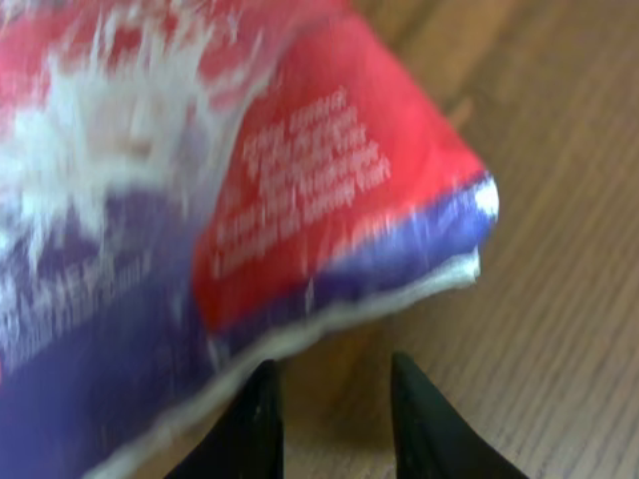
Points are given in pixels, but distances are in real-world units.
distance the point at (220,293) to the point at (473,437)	5.7cm.
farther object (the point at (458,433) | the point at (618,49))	The point at (618,49).
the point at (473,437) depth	6.2cm.
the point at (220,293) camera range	9.5cm.
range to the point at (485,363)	12.5cm.
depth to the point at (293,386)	13.3cm.
